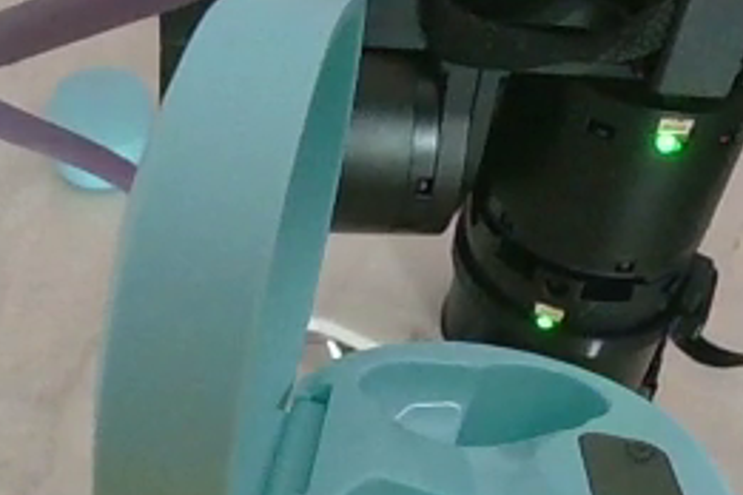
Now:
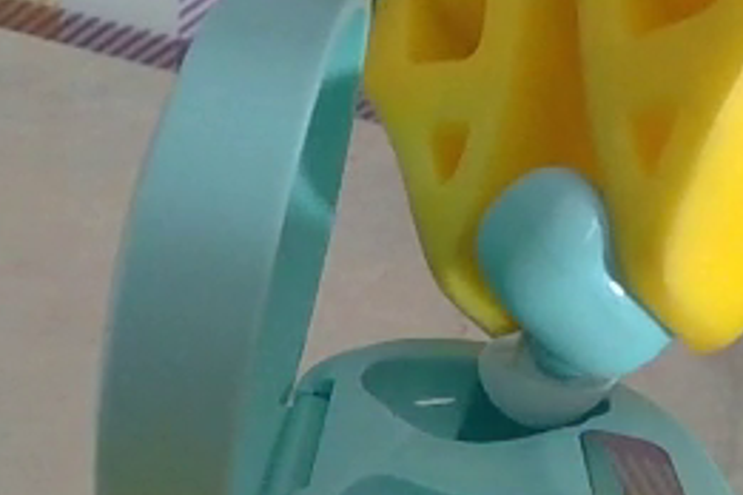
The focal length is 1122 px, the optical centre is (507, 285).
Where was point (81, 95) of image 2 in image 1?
out of view
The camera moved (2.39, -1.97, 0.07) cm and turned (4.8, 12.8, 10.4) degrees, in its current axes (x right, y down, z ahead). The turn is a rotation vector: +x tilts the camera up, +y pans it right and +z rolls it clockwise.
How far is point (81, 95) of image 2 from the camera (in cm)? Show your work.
Same point in image 1: out of view, so can't triangulate
Depth ~ 67.4 cm
